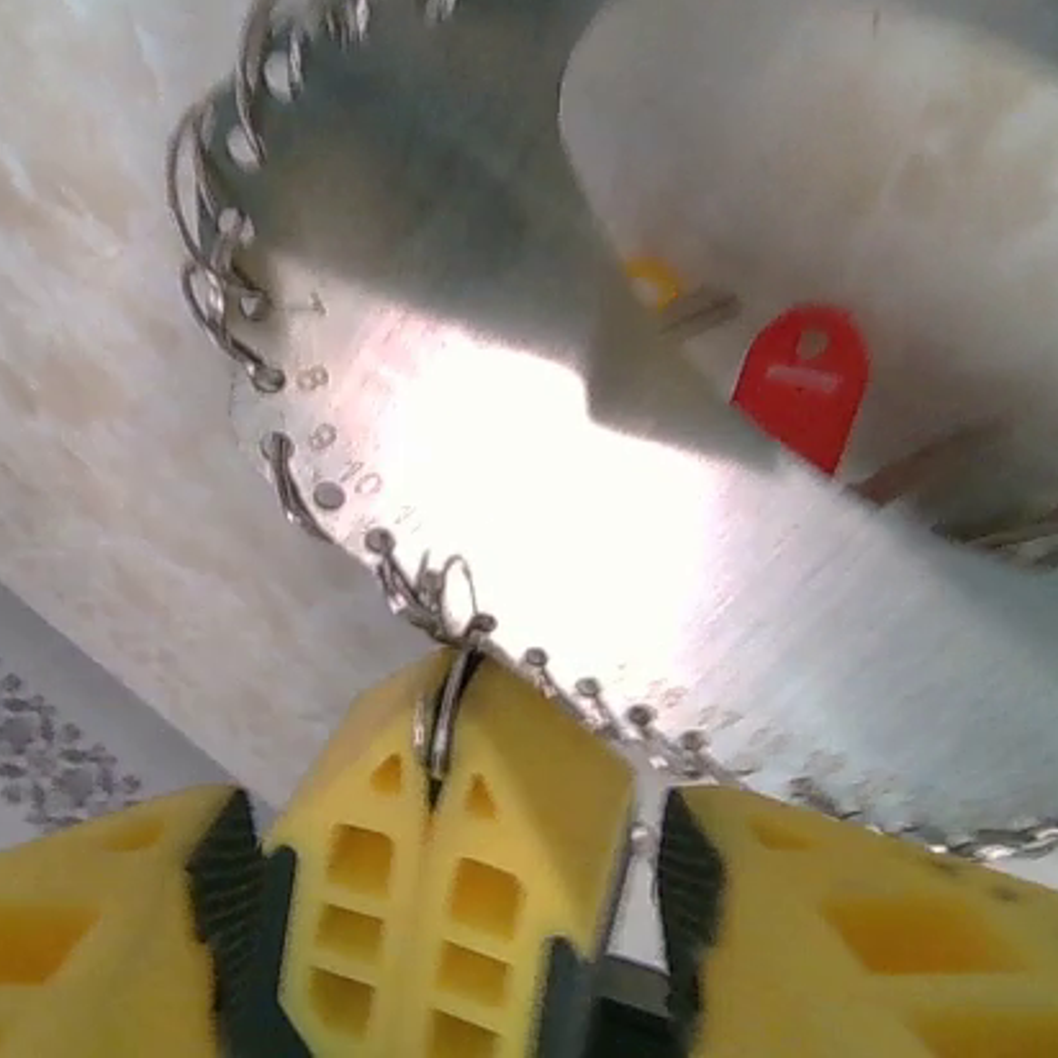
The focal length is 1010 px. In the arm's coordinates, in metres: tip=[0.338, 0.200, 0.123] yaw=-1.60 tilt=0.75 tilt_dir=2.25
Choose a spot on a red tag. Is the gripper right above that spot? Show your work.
Red tag: at (802, 378)
Where the gripper would land: (886, 200)
Gap right in the picture ≈ 0.000 m
Gap up in the picture ≈ -0.031 m
Picture right, in the arm's axes = (cos(yaw), sin(yaw)) = (cos(-1.60), sin(-1.60)) = (-0.029, -1.000)
Picture up, in the arm's axes = (-sin(yaw), cos(yaw)) = (1.000, -0.029)
Move = gap right × picture right + gap up × picture up = 0.000 × (-0.029, -1.000) + (-0.031) × (1.000, -0.029) = (-0.031, 0.001) m
Target = tip + move = (0.338, 0.200) + (-0.031, 0.001) = (0.307, 0.201) m
Distance to move = √((-0.031)² + 0.001²) = 0.031 m
Lined up (within 0.02 m)? 0.031 ≥ 0.02, so no
